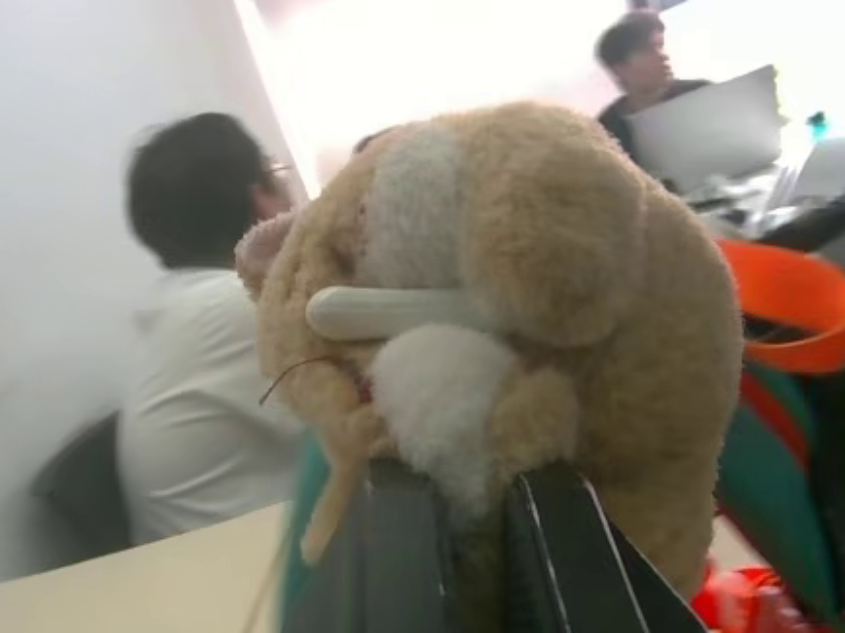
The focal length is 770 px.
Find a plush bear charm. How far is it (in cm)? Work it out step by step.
Location: (495, 304)
Edge pixels: (313, 429), (740, 331)
Apparent size = sqrt((740 - 313)**2 + (429 - 331)**2) = 438 px
Actual size ~ 5.9 cm
Distance = focal length * actual size / apparent size = 770 * 5.9 / 438 = 10.4 cm
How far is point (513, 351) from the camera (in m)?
0.095
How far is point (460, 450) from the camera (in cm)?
8.6
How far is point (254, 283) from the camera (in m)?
0.141
